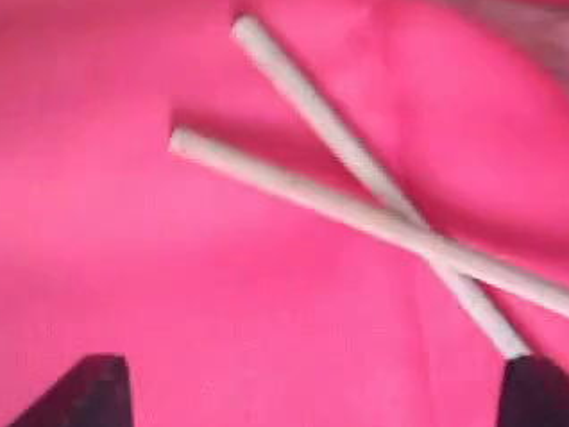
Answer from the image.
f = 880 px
the chopsticks @ x=430, y=247 to the point at x=195, y=167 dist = 6.9 centimetres
the point at x=185, y=106 camera distance = 25.2 centimetres
the point at x=237, y=56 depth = 25.1 centimetres
